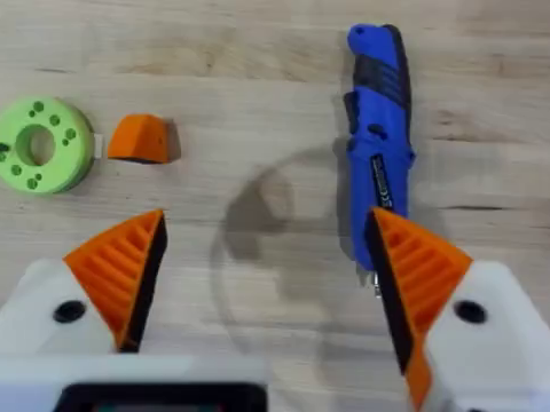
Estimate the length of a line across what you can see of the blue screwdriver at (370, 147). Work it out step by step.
Real size ≈ 5.0 cm
Edges: (347, 149), (410, 145)
Apparent size = √((410 - 347)² + (149 - 145)²) = 63 px
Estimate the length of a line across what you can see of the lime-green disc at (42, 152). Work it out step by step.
Real size ≈ 8.5 cm
Edges: (42, 97), (42, 192)
Apparent size = 192 - 97 = 95 px
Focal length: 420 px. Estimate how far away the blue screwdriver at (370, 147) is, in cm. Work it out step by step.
Distance = focal length · real size / apparent size = 420 · 5.0 / 63 = 33.3 cm
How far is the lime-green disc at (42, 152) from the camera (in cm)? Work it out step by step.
Distance = focal length · real size / apparent size = 420 · 8.5 / 95 = 37.6 cm
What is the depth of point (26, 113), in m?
0.375
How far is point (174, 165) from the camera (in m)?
0.389
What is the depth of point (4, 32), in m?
0.395
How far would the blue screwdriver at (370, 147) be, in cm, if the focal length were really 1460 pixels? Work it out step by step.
Distance = focal length · real size / apparent size = 1460 · 5.0 / 63 = 115.9 cm
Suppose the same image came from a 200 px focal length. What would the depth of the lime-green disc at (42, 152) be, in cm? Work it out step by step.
Distance = focal length · real size / apparent size = 200 · 8.5 / 95 = 17.9 cm
